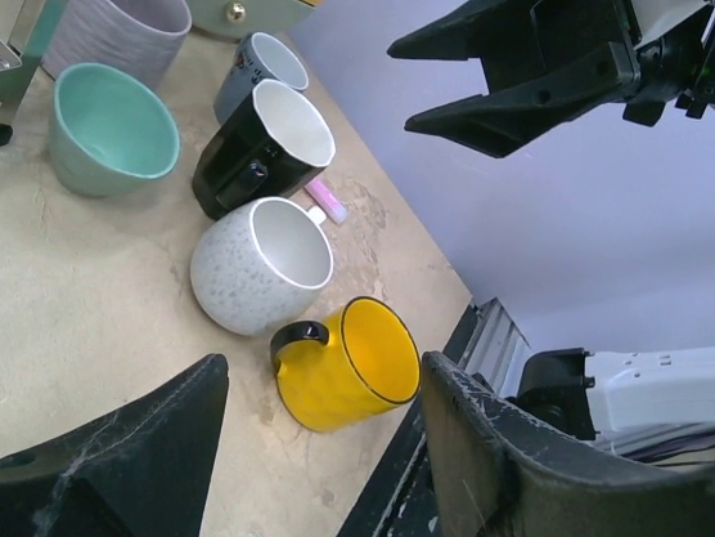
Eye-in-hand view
Q: Which way do you tap the teal cup located at x=115, y=135, left or right in this view, to open the gap between it and the black handle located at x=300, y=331?
A: left
Q: After rotating the image 360 degrees, is the teal cup located at x=115, y=135 on the left or right of the black handle?
A: left
Q: Reading the photo as a north-up map, which of the black handle or the teal cup located at x=115, y=135 would you reach first when walking in from its northern edge?
A: the teal cup
